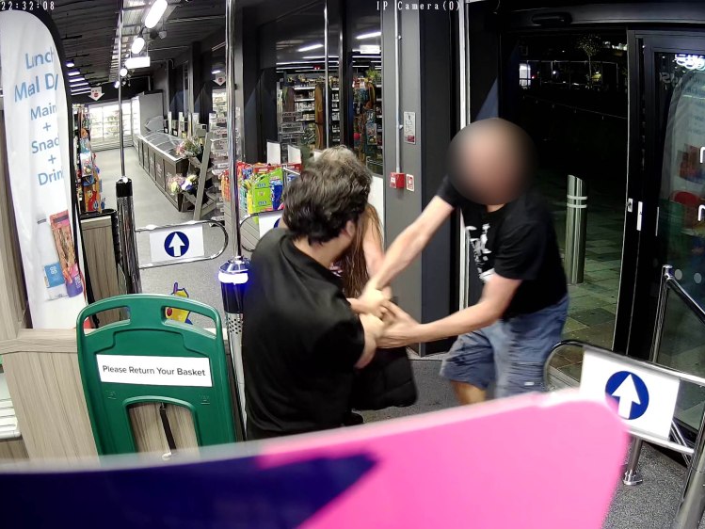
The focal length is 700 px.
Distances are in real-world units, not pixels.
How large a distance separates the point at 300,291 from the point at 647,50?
7.57 ft

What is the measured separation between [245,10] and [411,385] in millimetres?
8566

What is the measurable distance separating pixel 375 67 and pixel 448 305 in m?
2.05

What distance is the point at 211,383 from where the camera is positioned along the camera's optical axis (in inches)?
90.2

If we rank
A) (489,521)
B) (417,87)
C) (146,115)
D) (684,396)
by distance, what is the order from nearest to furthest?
(489,521) → (684,396) → (417,87) → (146,115)

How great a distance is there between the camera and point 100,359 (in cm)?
236

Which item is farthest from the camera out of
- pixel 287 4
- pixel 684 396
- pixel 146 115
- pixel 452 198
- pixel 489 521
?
pixel 146 115

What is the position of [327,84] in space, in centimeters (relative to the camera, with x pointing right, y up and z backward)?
(-22, 154, -596)

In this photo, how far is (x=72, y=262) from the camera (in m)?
3.00

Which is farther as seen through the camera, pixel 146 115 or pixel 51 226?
pixel 146 115

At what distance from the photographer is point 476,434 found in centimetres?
43

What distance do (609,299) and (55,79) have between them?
427 centimetres

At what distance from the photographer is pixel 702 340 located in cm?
337

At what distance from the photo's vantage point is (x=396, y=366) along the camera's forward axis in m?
1.93

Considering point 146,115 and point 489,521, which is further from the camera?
point 146,115

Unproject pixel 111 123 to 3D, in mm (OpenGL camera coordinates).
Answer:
(-9615, 5622, -28126)

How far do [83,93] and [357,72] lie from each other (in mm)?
22902

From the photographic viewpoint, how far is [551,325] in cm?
243

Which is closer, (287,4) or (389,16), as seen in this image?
(389,16)

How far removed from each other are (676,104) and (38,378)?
9.46ft

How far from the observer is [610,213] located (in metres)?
8.29

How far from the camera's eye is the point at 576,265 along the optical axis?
5.80 meters

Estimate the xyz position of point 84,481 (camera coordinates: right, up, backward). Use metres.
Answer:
(-0.16, -0.13, -0.41)
